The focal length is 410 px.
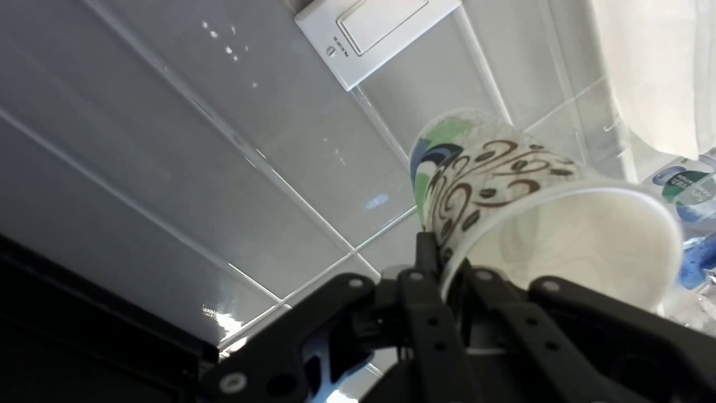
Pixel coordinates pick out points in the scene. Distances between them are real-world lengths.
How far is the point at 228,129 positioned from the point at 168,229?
0.11 m

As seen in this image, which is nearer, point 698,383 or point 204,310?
point 698,383

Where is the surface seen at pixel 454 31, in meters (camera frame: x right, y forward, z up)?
(0.077, 0.340, 0.143)

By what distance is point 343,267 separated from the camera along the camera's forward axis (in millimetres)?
456

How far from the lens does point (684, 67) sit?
0.28 meters

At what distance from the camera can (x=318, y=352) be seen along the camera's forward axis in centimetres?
10.2

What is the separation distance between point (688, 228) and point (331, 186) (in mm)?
361

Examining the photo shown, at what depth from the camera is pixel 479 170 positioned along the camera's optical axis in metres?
0.16

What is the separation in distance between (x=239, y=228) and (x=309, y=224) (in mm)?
67

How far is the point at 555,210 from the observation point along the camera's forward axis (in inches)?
7.33

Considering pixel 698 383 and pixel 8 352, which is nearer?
pixel 698 383

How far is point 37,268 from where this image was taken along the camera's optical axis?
0.34 metres

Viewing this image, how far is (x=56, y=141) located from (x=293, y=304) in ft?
0.89

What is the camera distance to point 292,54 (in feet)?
1.04

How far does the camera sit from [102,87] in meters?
0.29

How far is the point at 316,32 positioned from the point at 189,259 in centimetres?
24.2

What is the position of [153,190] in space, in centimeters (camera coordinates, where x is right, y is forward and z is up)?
(-17.6, 34.7, 1.2)

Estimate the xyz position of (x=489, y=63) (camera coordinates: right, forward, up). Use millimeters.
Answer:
(114, 366, 125)

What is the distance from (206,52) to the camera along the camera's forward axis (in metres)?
0.30

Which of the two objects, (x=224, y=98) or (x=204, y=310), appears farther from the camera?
(x=204, y=310)

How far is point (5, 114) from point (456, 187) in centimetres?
31.7

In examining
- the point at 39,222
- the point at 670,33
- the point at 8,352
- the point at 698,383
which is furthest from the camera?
the point at 39,222

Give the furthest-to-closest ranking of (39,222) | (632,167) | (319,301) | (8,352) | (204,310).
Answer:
(632,167) → (204,310) → (39,222) → (8,352) → (319,301)
